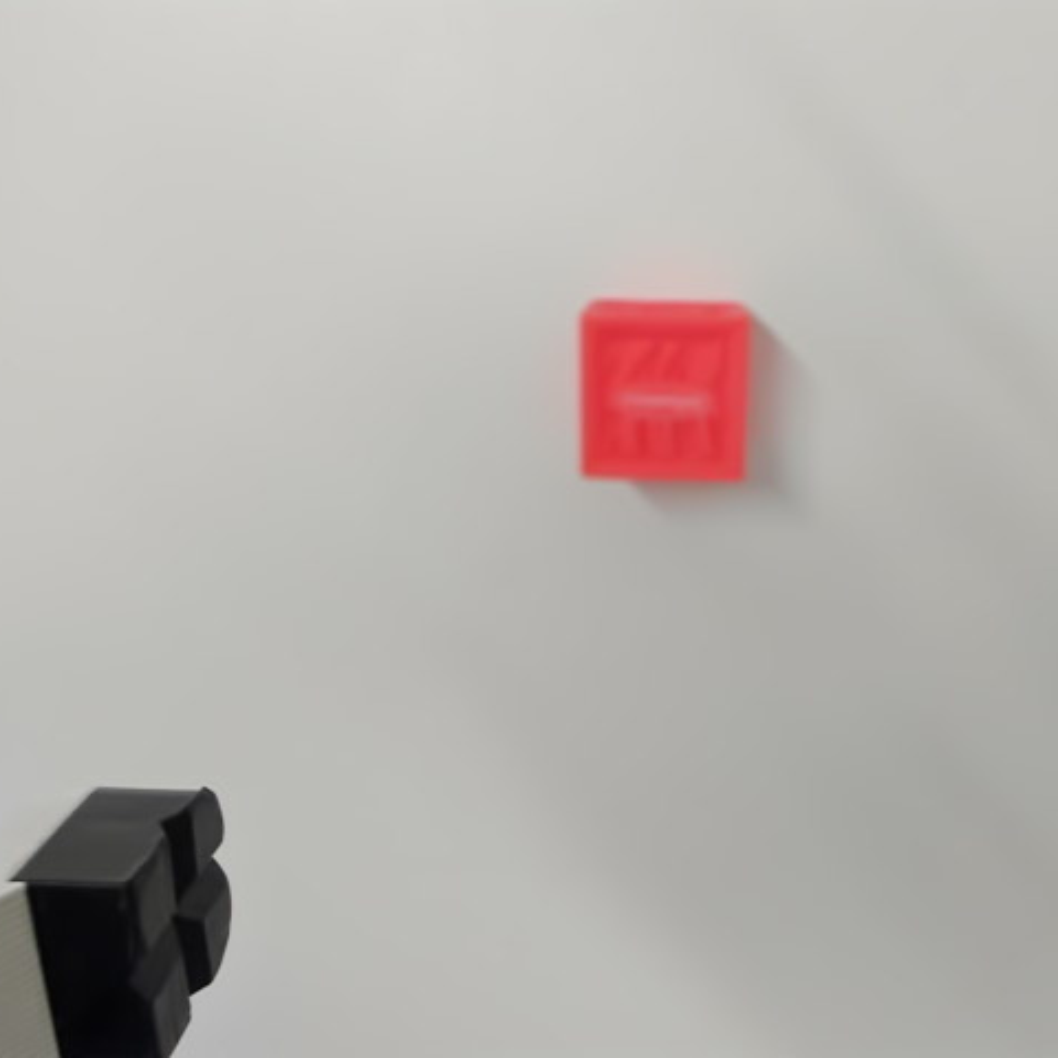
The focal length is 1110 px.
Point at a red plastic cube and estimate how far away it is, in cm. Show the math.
Pixel: (664, 362)
Edges: (583, 391), (746, 391)
Apparent size = 746 - 583 = 163 px
True size ≈ 5.2 cm
Distance from the camera = focal length × true size / apparent size = 1110 × 5.2 / 163 = 35.4 cm
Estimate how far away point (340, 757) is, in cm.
43.7
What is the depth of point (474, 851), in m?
0.450
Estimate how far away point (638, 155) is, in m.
0.380
